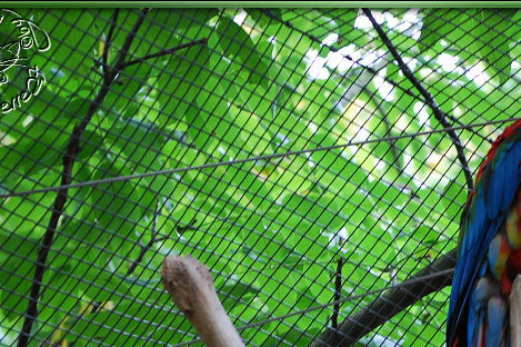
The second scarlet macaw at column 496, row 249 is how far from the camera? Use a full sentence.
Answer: The camera depth at the second scarlet macaw at column 496, row 249 is 1.86 m.
